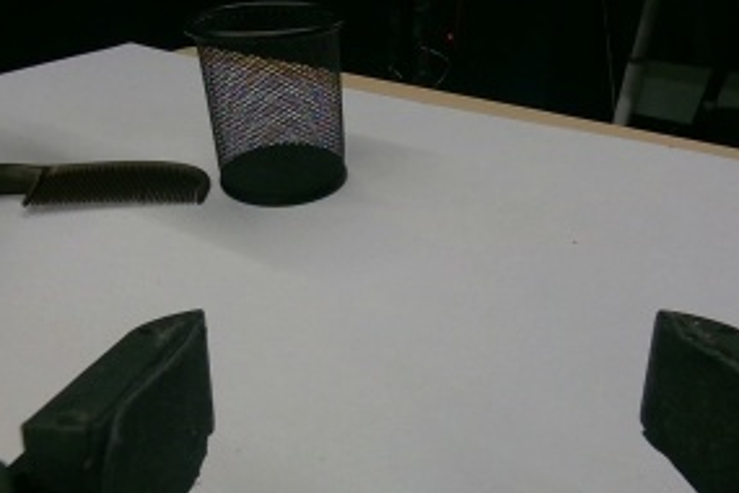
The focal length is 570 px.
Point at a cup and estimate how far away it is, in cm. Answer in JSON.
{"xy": [268, 40], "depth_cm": 28.0}
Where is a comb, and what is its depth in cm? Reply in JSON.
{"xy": [105, 182], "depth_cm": 35.5}
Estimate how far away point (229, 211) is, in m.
0.338
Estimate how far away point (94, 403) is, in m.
0.064
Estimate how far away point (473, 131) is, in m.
0.437
